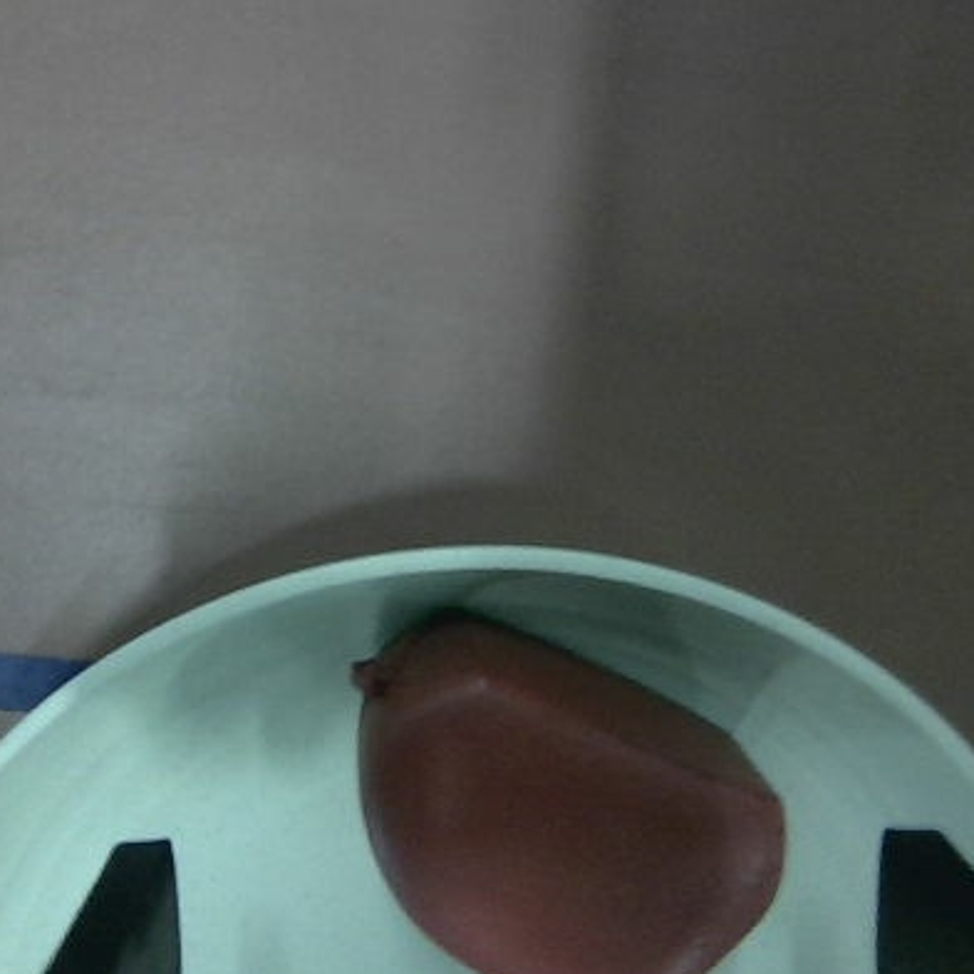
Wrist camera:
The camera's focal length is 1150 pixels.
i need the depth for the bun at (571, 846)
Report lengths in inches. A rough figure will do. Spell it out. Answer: six inches
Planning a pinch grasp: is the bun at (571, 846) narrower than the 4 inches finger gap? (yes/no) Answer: yes
